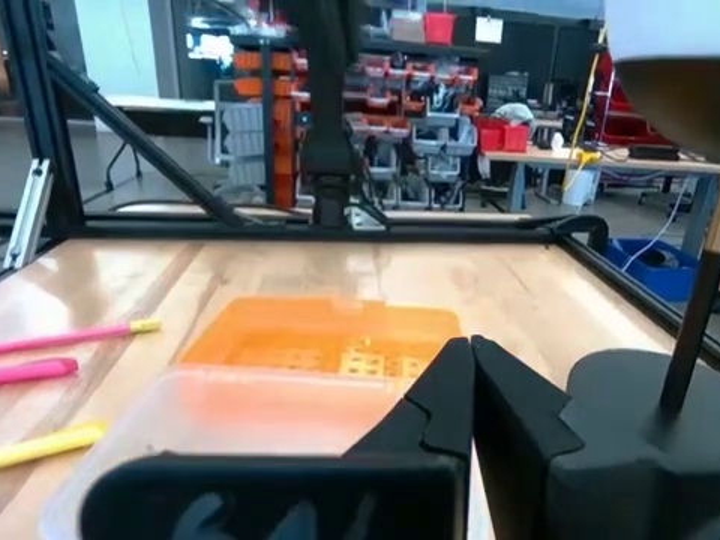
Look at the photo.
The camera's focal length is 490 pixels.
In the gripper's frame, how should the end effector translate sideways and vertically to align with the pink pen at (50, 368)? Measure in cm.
30.3 cm to the left, 14.7 cm down.
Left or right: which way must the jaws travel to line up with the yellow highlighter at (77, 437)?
Left.
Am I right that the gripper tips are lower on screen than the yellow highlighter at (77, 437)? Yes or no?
No.
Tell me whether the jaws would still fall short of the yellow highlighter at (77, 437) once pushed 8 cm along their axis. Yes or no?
Yes.
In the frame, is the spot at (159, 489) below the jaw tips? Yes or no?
Yes.
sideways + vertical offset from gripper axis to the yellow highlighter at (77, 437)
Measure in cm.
23.4 cm to the left, 15.3 cm down.
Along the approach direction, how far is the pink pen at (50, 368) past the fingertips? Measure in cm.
23.0 cm.
